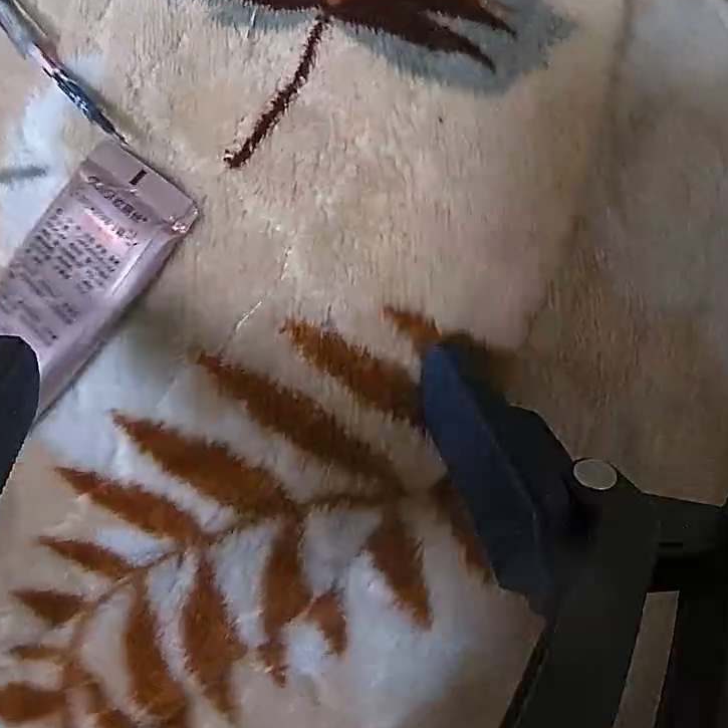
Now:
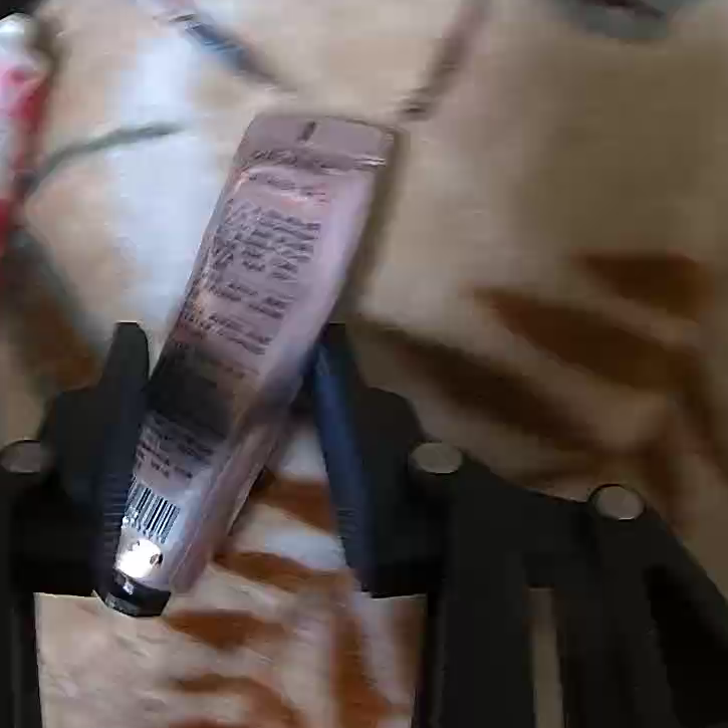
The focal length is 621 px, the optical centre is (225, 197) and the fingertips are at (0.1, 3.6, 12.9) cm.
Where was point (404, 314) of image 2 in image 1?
[215, 343]
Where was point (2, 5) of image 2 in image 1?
out of view
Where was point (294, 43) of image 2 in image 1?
[145, 97]
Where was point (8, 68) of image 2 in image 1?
out of view
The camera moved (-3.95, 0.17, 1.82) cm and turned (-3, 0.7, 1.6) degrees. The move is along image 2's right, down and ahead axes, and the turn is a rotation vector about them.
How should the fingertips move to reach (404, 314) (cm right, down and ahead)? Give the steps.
In image 1: (215, 343)
Lens distortion: small
With the camera's turn undone = (215, 343) rotated by (3, -0.7, -1.6) degrees = (211, 309)
Parallax in x = 211 - 404 = -193 px
Pixels from centre = 211 - 225 = -14 px
Depth = (focal length * move right - pixels from centre * move ahead) / parallax = (621 * (-3.95) - (-14) * 1.82) / (-193) = (-2452.95 - (-25.48)) / (-193) = -2427.47 / (-193) = 12.6 cm
Right of the camera ~ 3.8 cm
Down from the camera ~ 2.5 cm
Offset = (right, down, depth) - fingertips = (3.8, 2.5, 12.6) - (0.1, 3.6, 12.9) = (3.7, -1.1, -0.3) cm
Between the fingers? maybe
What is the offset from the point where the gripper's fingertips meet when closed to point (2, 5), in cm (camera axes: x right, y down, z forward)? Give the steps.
In image 1: out of view, so can't triangulate
Depth by eye ~ 15.5 cm
Right of the camera ~ -6.1 cm
Down from the camera ~ -5.2 cm
Offset = (right, down, depth) - fingertips = (-6.1, -5.2, 15.5) - (0.1, 3.6, 12.9) = (-6.2, -8.8, 2.6) cm
Between the fingers? no
